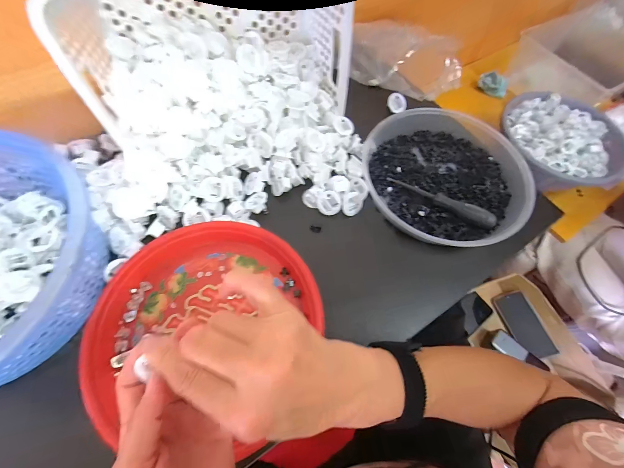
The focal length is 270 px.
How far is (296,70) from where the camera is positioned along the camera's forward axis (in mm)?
400

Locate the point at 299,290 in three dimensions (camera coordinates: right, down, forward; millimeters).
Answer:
(-15, 68, 322)

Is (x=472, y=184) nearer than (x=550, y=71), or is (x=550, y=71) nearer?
(x=472, y=184)

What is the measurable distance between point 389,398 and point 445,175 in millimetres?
329

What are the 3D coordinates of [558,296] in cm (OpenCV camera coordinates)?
(74.5, 19.0, 81.3)

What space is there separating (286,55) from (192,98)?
0.151m

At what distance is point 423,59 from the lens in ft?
1.562

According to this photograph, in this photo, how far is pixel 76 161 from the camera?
14.66 inches

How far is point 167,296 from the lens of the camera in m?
0.320

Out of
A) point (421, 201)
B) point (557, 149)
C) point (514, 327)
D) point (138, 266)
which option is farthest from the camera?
point (514, 327)

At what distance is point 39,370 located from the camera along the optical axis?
1.250 ft

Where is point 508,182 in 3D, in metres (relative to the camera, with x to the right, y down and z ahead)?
(0.291, -0.077, 0.398)

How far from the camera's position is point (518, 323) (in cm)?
74.6

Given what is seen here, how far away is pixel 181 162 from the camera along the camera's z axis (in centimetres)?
35.8

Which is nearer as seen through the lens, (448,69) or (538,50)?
(448,69)

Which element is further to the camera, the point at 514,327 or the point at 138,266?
the point at 514,327

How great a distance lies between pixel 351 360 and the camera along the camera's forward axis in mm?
191

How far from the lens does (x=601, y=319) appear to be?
0.712 m

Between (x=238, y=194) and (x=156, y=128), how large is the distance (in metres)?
0.128

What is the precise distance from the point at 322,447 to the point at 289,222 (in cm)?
39.6

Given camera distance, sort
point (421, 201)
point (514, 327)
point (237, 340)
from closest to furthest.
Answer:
point (237, 340) < point (421, 201) < point (514, 327)

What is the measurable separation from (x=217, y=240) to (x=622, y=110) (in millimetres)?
1350

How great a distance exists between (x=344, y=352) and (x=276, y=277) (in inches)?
6.30
